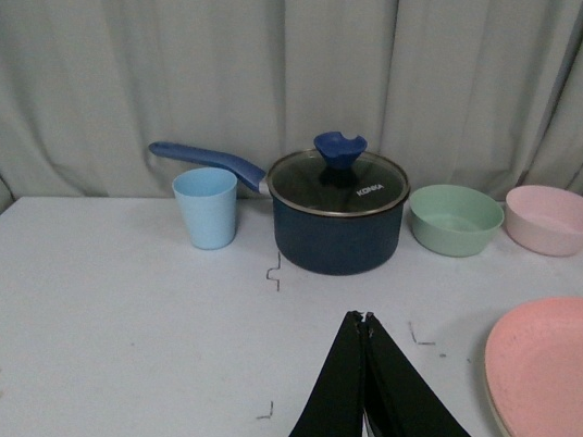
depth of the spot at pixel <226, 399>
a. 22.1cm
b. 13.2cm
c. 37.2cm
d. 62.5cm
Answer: c
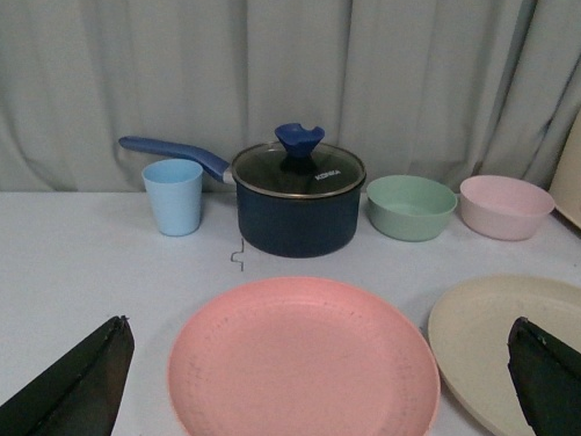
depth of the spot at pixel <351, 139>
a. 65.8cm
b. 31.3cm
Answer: a
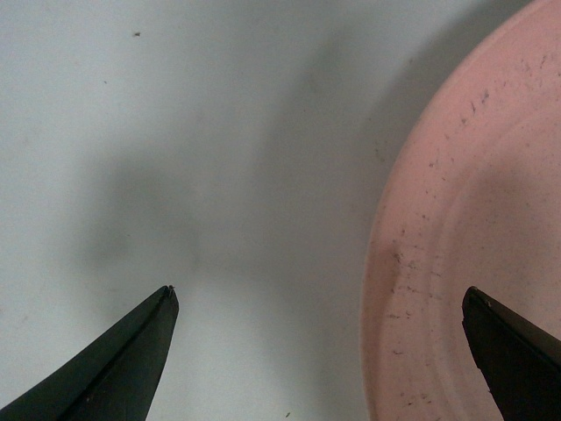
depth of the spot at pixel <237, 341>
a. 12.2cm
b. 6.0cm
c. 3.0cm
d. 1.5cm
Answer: a
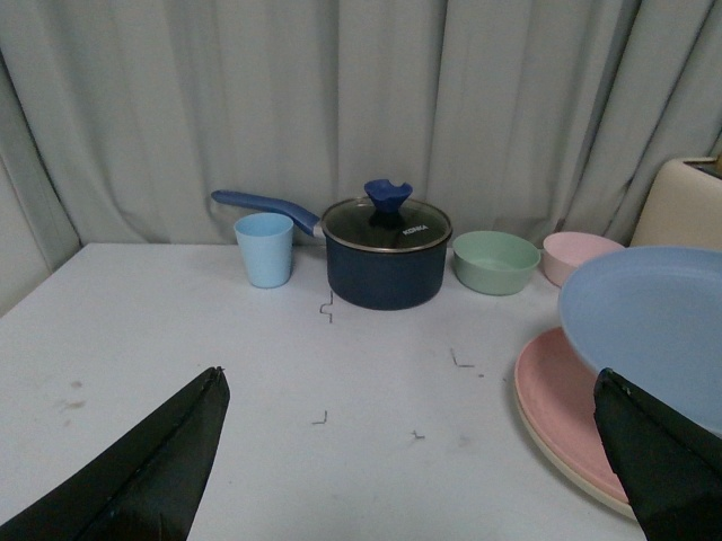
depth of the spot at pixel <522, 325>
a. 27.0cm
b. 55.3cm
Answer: b
